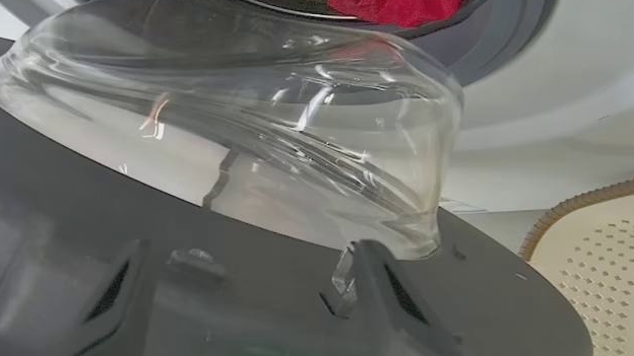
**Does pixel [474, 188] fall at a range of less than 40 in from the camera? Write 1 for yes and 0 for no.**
1

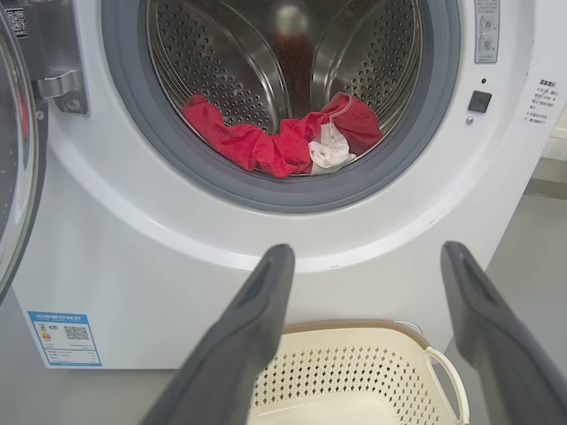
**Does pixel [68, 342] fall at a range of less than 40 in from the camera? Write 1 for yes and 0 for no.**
1

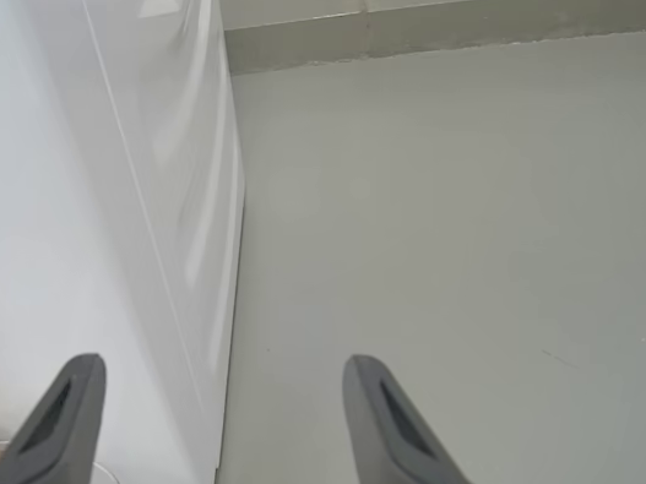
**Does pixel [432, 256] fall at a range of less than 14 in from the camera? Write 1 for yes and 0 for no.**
0

